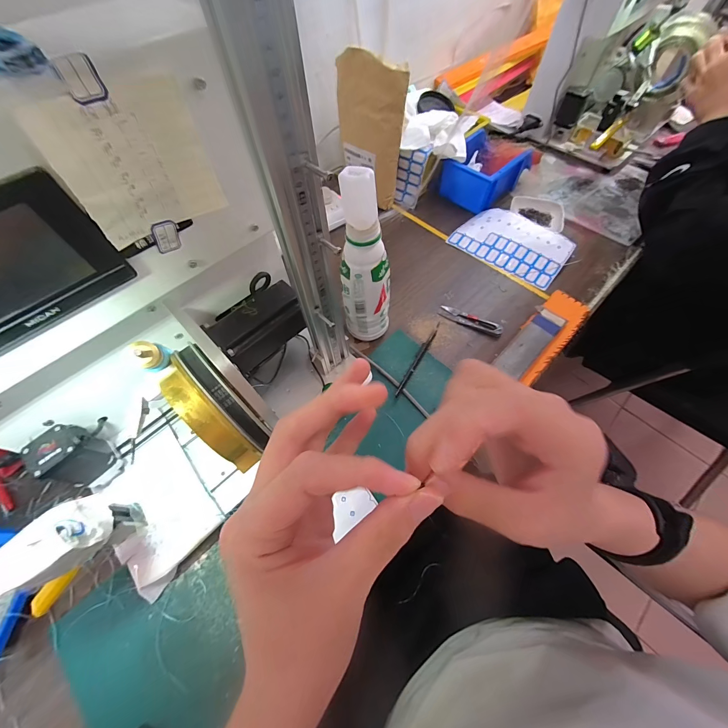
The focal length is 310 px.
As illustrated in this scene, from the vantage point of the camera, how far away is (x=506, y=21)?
76.0 centimetres

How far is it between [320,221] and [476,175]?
0.456 meters

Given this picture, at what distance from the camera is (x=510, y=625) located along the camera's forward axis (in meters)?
0.360

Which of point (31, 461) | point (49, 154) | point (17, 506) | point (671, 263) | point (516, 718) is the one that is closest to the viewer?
point (49, 154)

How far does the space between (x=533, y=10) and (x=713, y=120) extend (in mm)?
586

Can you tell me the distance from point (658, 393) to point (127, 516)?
97.8 centimetres

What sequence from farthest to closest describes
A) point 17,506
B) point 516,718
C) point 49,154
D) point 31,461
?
1. point 17,506
2. point 31,461
3. point 516,718
4. point 49,154

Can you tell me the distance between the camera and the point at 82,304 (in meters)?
0.243

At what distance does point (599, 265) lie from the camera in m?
0.557

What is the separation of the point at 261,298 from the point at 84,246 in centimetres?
17.2

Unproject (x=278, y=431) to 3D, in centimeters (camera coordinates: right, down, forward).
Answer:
(-4.5, 3.5, 16.1)

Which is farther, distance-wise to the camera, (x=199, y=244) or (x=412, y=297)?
(x=412, y=297)

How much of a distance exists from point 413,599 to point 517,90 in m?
1.237

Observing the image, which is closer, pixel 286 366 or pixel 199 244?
pixel 199 244

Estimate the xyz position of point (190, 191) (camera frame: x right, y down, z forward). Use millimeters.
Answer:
(-139, -138, 248)

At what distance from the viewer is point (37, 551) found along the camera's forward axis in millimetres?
232

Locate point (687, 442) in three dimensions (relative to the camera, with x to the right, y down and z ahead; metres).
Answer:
(1.049, 0.254, 1.003)

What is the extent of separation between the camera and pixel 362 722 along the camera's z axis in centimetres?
33.9

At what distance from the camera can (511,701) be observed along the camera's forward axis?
261 millimetres

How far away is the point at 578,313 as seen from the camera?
0.491m

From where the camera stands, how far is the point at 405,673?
369 millimetres

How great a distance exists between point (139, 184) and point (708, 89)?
2.704ft
